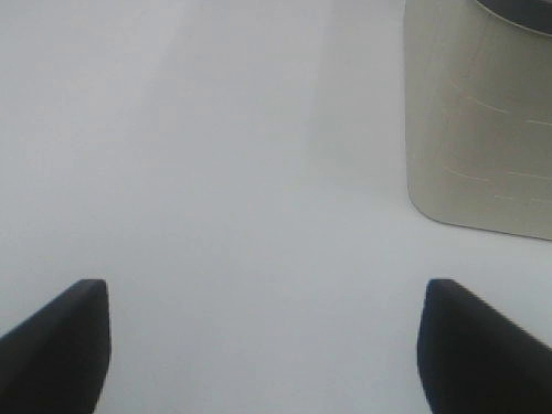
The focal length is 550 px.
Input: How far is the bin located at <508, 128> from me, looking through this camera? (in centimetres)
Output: 36.2 centimetres.
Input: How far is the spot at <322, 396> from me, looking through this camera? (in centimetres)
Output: 36.6 centimetres.
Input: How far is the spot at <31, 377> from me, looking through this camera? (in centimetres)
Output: 8.4 centimetres.
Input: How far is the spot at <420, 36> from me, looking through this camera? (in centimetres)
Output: 49.6 centimetres.
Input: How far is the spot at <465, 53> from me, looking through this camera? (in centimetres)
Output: 34.4 centimetres.
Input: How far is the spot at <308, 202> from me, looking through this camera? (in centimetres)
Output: 46.2 centimetres.
